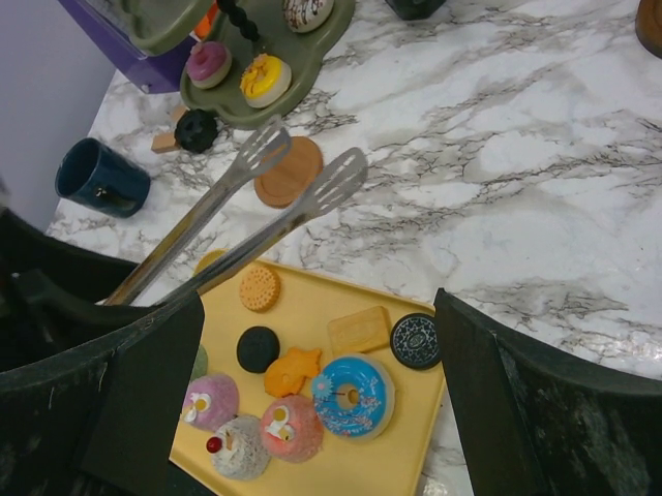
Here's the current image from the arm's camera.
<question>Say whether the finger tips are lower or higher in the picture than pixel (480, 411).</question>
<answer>Higher</answer>
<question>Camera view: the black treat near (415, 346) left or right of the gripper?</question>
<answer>Right</answer>
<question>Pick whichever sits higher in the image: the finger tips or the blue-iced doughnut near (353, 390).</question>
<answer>The finger tips</answer>
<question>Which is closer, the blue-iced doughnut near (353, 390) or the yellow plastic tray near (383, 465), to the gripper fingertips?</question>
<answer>The blue-iced doughnut</answer>
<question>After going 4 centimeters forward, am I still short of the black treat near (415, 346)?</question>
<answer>Yes</answer>
